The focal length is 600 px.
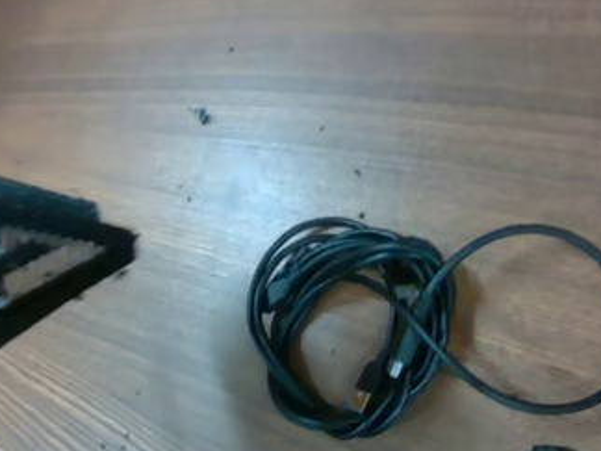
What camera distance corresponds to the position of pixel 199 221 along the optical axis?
0.476 meters

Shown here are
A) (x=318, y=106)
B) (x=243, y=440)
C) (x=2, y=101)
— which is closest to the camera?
(x=243, y=440)

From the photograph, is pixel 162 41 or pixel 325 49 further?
pixel 162 41

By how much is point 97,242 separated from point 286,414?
0.179 m

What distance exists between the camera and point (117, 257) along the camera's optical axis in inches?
10.57

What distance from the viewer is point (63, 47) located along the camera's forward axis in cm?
63.6

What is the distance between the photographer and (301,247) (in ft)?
1.350

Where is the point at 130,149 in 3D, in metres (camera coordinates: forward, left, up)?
(0.539, 0.154, 0.069)

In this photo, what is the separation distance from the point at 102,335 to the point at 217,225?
135 millimetres

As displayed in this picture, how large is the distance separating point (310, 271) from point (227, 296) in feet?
0.268

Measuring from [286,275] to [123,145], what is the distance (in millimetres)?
234

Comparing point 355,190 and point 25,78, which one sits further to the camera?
point 25,78

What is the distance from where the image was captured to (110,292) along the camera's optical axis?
495 millimetres

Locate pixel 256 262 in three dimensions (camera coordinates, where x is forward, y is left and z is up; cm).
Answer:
(43.8, 3.3, -2.7)

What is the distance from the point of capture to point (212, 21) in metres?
0.541

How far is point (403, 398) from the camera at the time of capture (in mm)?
341

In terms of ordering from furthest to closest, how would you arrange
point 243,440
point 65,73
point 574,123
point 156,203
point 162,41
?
point 65,73 > point 162,41 > point 156,203 > point 243,440 > point 574,123

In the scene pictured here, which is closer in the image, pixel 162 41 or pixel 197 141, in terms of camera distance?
pixel 197 141

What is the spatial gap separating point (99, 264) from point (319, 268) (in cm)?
16.3

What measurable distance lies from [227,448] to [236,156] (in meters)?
0.220

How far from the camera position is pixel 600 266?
338mm

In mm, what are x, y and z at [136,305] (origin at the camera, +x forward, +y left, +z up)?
(478, 134, -65)

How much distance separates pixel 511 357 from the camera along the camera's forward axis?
1.125 ft
